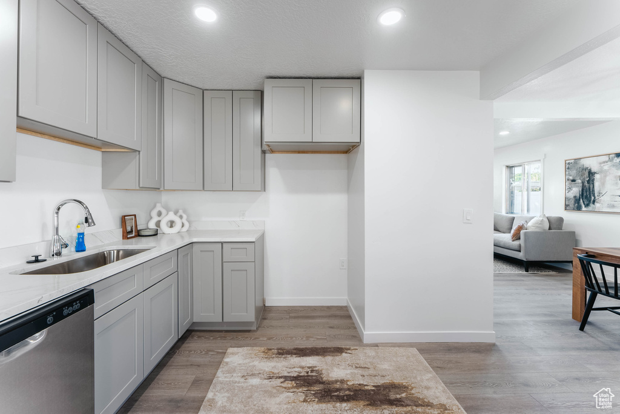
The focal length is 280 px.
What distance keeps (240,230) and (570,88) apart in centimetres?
384

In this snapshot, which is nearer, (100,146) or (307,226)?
(100,146)

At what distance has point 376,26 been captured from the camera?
1.82 meters

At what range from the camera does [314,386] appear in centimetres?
181

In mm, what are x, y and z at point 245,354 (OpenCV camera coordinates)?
(-505, 1160, 2189)

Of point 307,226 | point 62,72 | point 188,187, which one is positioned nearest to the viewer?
point 62,72

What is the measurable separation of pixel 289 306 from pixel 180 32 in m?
2.78

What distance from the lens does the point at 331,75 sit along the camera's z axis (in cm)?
253

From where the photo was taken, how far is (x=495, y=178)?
680cm

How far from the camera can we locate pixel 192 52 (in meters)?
2.13

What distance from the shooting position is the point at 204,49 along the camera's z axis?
2.09m

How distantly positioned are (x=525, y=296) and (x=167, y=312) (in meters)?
4.06

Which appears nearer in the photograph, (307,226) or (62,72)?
(62,72)

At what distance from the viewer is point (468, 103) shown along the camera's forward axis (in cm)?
240

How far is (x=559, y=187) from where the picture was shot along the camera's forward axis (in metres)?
5.24

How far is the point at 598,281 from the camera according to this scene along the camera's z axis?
2.65 metres

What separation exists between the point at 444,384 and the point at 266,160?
102 inches

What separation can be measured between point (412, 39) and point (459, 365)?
2.40m

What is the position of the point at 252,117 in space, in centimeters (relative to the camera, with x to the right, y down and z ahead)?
(-60, -93, 288)

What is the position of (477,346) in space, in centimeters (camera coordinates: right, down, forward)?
(142, 119, 238)

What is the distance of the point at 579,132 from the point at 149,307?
6.76 m

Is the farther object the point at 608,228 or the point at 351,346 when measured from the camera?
the point at 608,228

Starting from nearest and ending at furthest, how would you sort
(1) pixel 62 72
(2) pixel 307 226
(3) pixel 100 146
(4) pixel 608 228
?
1. (1) pixel 62 72
2. (3) pixel 100 146
3. (2) pixel 307 226
4. (4) pixel 608 228
